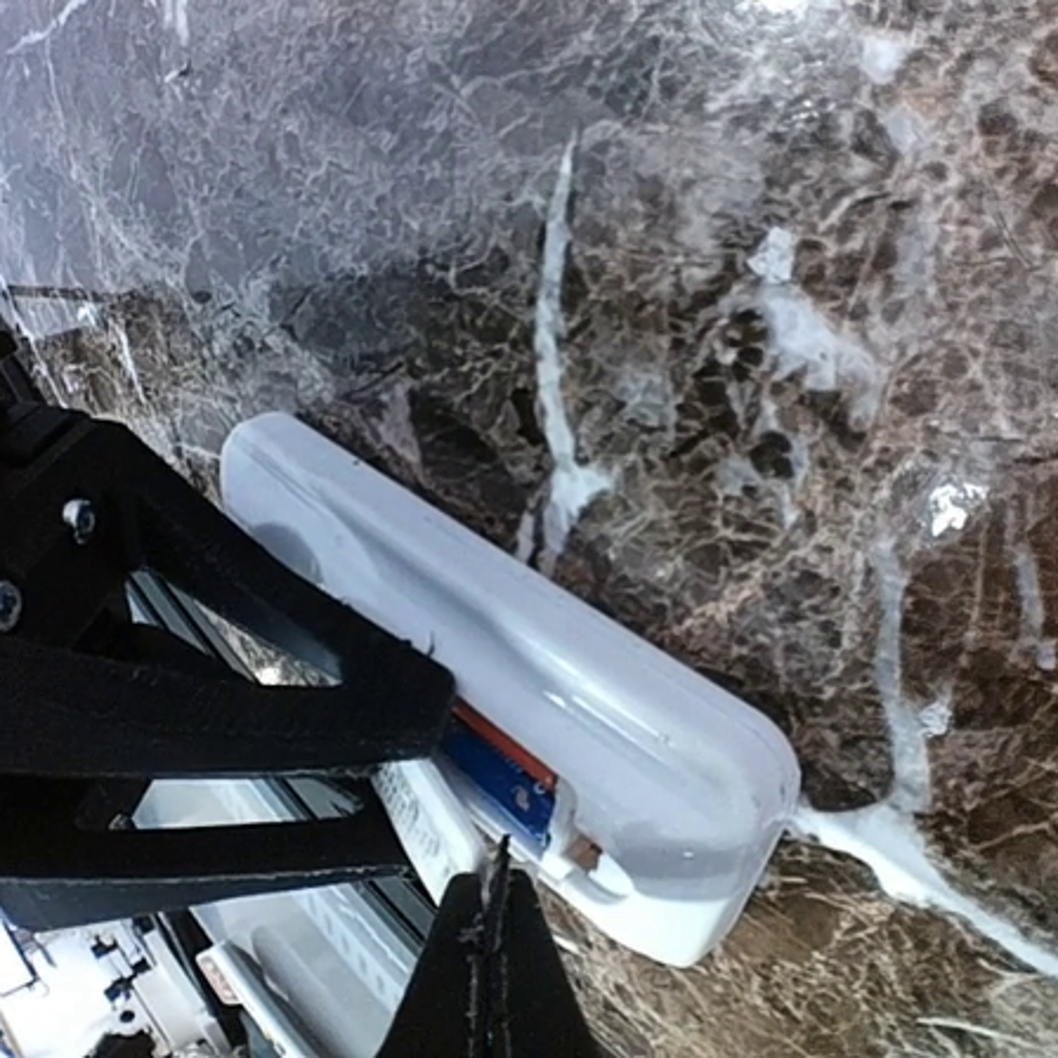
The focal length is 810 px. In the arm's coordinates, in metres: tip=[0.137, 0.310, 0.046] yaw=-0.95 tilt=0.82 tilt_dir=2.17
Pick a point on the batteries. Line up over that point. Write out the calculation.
Batteries: pixel (513, 780)
Where the gripper would land: (569, 843)
Gap right in the image ≈ -0.010 m
Gap up in the image ≈ 0.006 m
Image right, in the arm's axes = (cos(yaw), sin(yaw)) = (cos(-0.95), sin(-0.95)) = (0.582, -0.813)
Image up, in the arm's axes = (-sin(yaw), cos(yaw)) = (0.813, 0.582)
Move = gap right × image right + gap up × image up = -0.010 × (0.582, -0.813) + 0.006 × (0.813, 0.582) = (-0.001, 0.012) m
Goal = tip + move = (0.137, 0.310) + (-0.001, 0.012) = (0.136, 0.322) m
Distance to move = √((-0.001)² + 0.012²) = 0.012 m
Lined up before moving (within 0.02 m)? 0.012 < 0.02, so yes
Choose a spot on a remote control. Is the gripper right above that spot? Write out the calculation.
Remote control: pixel (579, 681)
Where the gripper would land: (569, 843)
Gap right in the image ≈ -0.006 m
Gap up in the image ≈ 0.021 m
Image right, in the arm's axes = (cos(yaw), sin(yaw)) = (cos(-0.95), sin(-0.95)) = (0.582, -0.813)
Image up, in the arm's axes = (-sin(yaw), cos(yaw)) = (0.813, 0.582)
Move = gap right × image right + gap up × image up = -0.006 × (0.582, -0.813) + 0.021 × (0.813, 0.582) = (0.014, 0.017) m
Goal = tip + move = (0.137, 0.310) + (0.014, 0.017) = (0.151, 0.327) m
Distance to move = √(0.014² + 0.017²) = 0.022 m
Lined up (within 0.02 m)? 0.022 ≥ 0.02, so no
